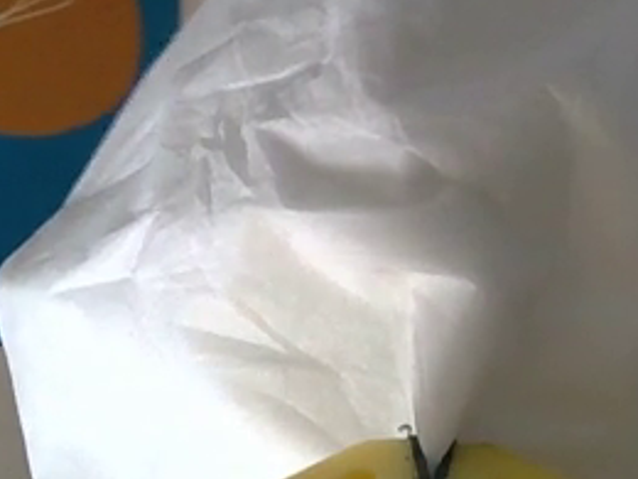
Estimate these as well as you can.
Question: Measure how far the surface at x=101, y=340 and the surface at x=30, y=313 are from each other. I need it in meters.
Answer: Approximately 0.019 meters.

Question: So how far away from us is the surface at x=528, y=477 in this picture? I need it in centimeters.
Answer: That's 8.4 centimeters.

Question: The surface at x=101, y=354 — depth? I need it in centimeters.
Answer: Maybe 13.7 centimeters.

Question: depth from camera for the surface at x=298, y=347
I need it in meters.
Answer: Somewhere near 0.112 meters.

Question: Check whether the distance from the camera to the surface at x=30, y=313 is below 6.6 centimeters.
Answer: No

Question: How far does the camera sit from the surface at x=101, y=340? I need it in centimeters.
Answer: Its depth is about 13.6 centimeters.

